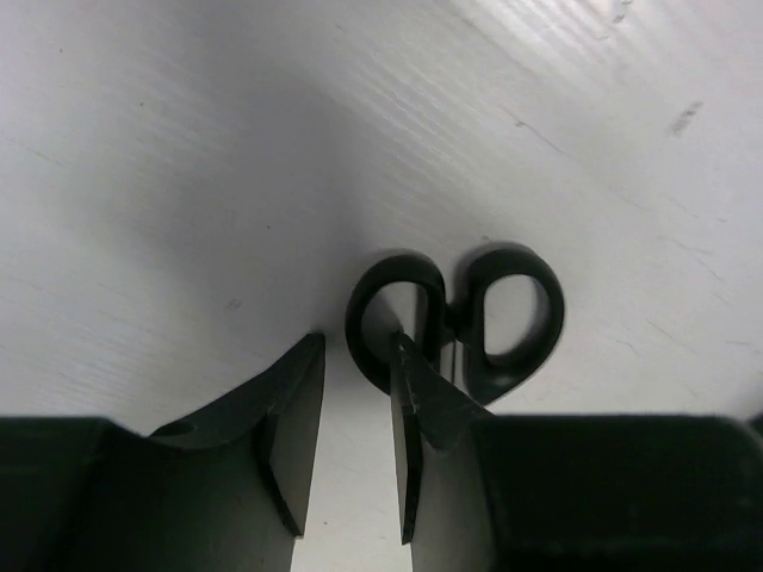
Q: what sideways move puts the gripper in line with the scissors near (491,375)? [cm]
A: 4.5 cm to the right.
